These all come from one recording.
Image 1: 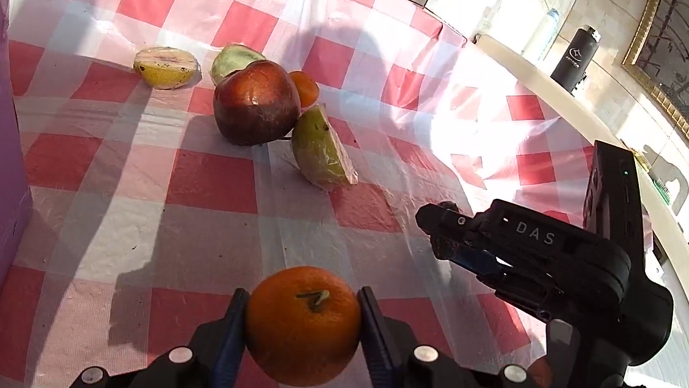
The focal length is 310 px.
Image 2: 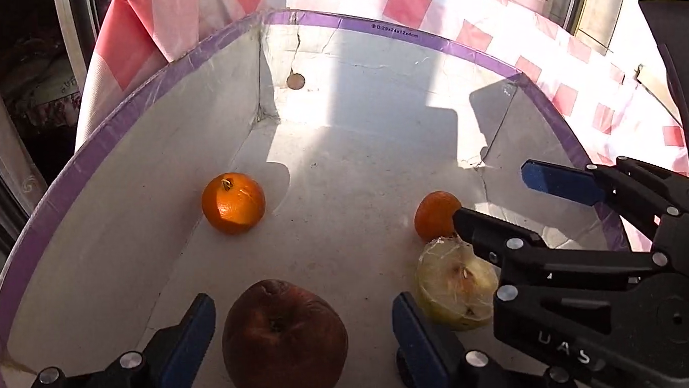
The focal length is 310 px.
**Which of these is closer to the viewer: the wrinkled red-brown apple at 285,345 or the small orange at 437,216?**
The wrinkled red-brown apple.

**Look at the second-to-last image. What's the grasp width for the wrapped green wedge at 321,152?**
33 mm.

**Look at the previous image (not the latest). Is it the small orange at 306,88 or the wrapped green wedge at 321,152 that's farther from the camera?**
The small orange.

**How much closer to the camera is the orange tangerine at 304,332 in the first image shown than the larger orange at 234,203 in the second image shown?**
111 mm.

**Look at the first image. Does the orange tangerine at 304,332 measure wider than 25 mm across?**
Yes.

